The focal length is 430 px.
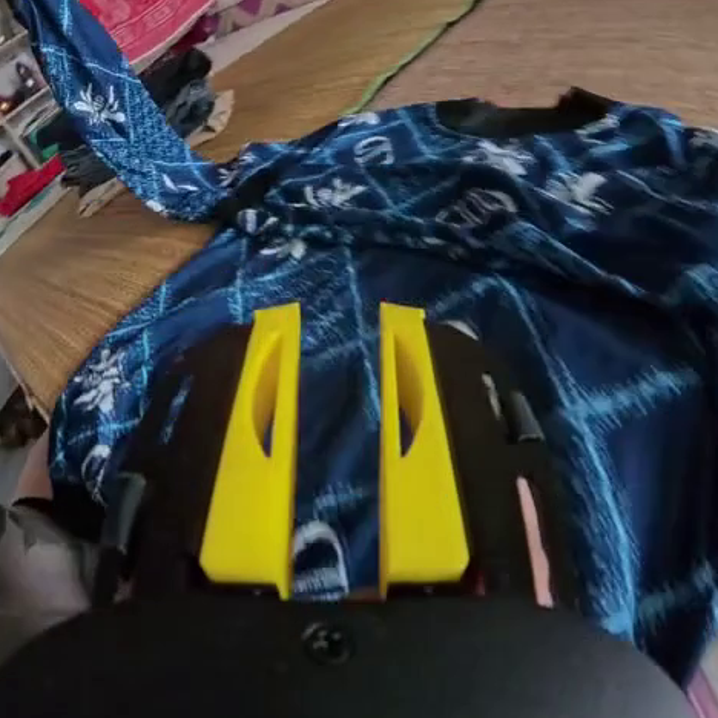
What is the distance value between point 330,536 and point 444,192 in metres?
0.317

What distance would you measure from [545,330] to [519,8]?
923mm

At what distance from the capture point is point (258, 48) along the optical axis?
1323 mm

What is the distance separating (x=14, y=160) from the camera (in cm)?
183.3

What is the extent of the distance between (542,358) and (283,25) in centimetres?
196.7

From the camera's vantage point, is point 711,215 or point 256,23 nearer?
point 711,215

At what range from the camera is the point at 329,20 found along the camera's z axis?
3.989 feet

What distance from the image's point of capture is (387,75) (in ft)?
2.191

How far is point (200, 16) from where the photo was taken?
1950mm

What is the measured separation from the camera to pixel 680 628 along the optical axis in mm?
156

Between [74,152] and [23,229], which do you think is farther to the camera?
[23,229]

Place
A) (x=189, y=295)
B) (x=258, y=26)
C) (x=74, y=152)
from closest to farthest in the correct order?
(x=189, y=295)
(x=74, y=152)
(x=258, y=26)

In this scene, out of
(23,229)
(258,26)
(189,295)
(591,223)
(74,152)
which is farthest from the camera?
(258,26)

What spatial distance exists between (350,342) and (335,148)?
1.100ft

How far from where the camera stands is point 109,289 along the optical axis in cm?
52.9

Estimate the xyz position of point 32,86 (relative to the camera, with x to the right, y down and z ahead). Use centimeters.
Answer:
(-189.2, -152.1, 173.9)

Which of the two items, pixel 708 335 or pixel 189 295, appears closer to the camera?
pixel 708 335

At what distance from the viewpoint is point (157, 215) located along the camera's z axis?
0.626 metres

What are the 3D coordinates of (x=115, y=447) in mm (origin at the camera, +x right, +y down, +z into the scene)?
(-228, 88, 370)

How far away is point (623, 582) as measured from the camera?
18.0 centimetres

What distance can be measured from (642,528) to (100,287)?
2.143ft

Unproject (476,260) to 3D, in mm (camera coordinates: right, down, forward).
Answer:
(95, -78, 334)

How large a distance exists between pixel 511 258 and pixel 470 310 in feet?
0.178
